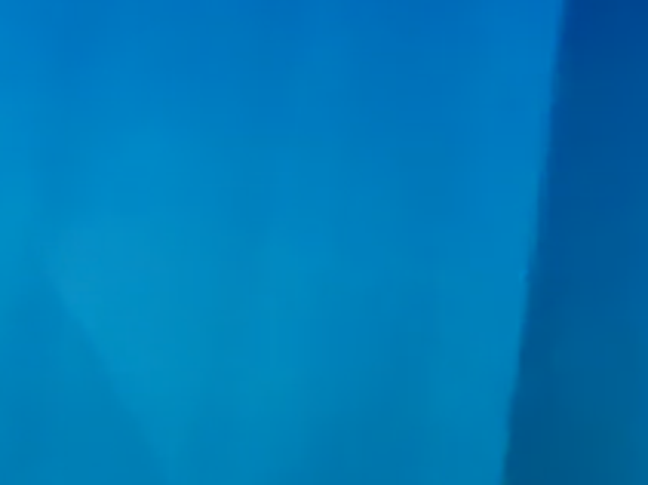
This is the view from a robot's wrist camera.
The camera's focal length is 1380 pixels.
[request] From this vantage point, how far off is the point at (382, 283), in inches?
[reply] 11.9 in.
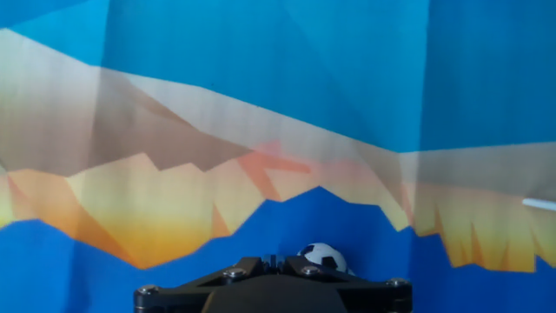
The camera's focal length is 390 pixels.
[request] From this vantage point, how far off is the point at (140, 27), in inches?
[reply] 10.1 in.
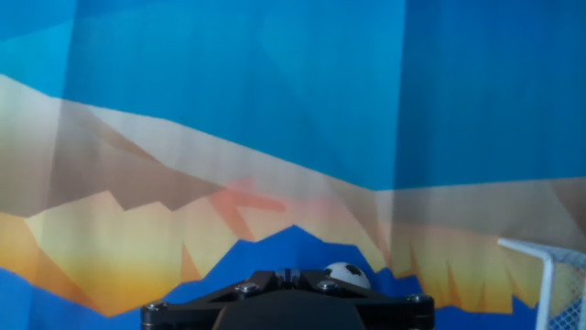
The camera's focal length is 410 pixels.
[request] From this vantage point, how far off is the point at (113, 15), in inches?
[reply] 11.3 in.
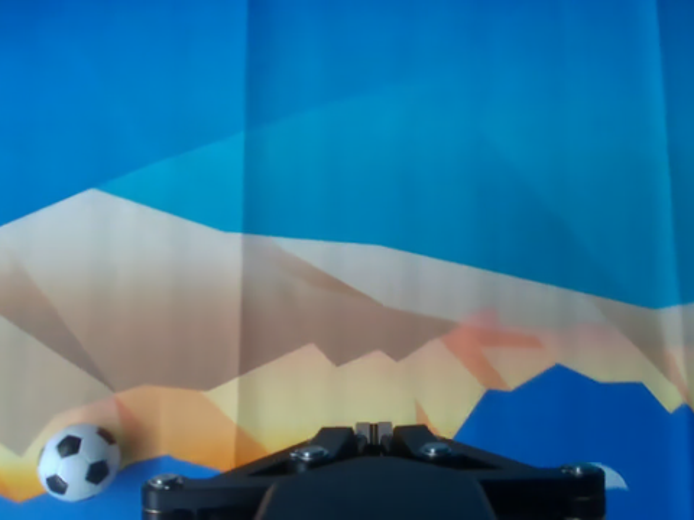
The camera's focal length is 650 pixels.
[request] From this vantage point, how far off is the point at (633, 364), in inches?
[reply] 13.1 in.
